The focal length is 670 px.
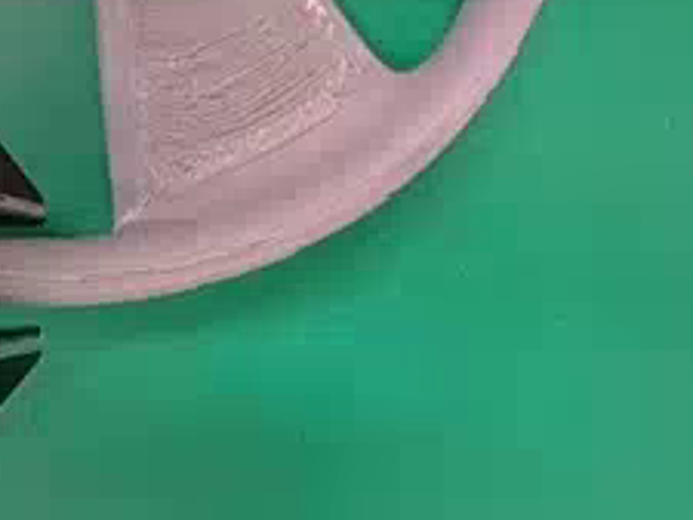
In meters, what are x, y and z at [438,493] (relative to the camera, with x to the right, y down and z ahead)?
(0.042, 0.109, 0.308)

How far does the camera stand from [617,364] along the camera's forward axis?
32.9 cm

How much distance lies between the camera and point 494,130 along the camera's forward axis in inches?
11.96

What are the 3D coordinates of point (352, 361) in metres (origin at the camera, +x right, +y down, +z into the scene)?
(0.002, 0.045, 0.292)

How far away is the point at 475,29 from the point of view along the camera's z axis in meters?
0.266

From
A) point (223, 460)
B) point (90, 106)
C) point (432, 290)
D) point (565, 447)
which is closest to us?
point (90, 106)

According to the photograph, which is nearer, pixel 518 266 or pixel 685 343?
pixel 518 266

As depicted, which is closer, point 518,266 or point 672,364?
point 518,266

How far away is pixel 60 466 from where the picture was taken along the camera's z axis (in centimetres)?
26.1

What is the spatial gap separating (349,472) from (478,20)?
199 millimetres

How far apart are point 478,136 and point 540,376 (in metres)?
0.116

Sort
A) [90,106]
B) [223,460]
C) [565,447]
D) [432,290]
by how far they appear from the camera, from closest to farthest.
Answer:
[90,106] → [223,460] → [432,290] → [565,447]

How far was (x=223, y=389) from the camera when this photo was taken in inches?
10.91

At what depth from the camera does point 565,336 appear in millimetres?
320

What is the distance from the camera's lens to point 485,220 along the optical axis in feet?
0.999

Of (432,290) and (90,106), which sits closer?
(90,106)

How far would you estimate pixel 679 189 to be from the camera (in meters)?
0.332

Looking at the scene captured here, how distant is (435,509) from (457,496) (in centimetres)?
1.2

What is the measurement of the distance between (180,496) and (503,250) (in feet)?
0.588

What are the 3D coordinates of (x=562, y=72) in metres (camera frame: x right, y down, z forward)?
(0.098, -0.086, 0.311)

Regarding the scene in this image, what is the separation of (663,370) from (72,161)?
293mm

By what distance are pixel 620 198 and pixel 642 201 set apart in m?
0.012

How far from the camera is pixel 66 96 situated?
25.6cm
